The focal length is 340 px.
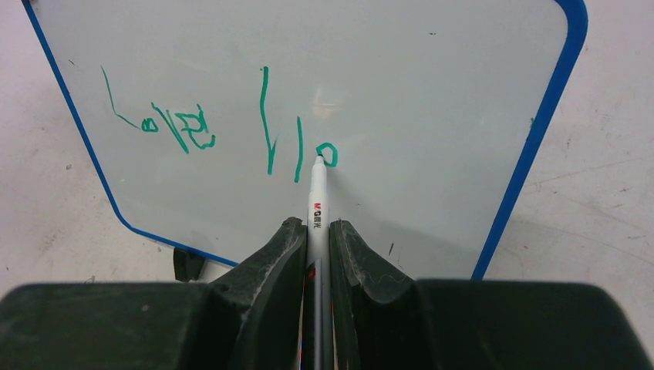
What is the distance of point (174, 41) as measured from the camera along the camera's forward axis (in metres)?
0.181

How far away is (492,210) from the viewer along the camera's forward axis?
16.6 centimetres

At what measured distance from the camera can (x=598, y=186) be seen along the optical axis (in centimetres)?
27.2

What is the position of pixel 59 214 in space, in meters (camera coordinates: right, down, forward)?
(-0.283, 0.032, 0.353)

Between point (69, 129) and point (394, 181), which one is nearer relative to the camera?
point (394, 181)

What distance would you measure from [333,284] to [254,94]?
4.57 inches

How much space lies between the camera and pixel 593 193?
0.888ft

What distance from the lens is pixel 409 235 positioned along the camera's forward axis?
7.61 inches

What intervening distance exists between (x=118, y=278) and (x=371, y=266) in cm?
31.6

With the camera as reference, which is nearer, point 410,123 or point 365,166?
point 410,123

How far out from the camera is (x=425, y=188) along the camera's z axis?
17.3cm

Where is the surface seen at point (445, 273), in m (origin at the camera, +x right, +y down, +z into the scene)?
(0.072, 0.053, 0.200)

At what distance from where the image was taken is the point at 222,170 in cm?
22.1

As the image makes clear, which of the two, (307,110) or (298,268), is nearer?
(298,268)

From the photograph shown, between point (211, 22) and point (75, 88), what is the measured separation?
135 mm

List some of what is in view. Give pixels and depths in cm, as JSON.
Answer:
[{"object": "marker", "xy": [317, 196], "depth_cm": 15.7}]

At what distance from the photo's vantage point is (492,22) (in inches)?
4.84

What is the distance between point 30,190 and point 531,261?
1.668 ft
